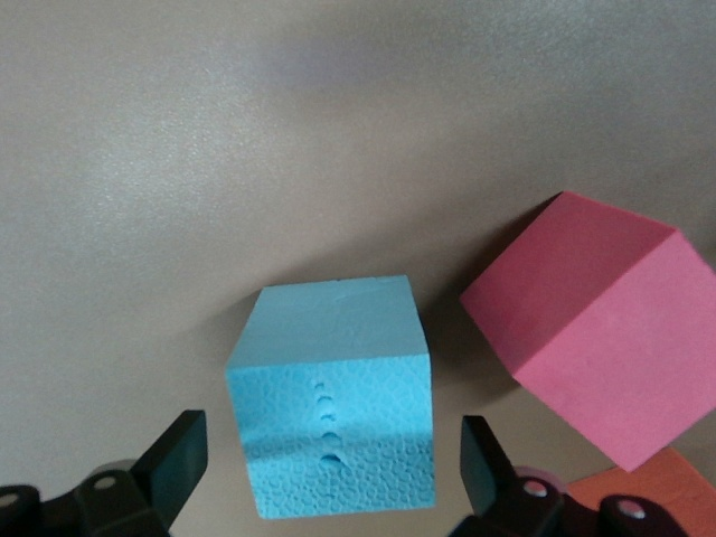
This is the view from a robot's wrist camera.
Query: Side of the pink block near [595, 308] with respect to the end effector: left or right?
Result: right
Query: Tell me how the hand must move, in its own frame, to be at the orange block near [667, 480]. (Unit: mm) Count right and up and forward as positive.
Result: (+157, -41, +39)
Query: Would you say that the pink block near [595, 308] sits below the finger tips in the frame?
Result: no
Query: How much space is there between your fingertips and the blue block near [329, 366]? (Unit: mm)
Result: 55
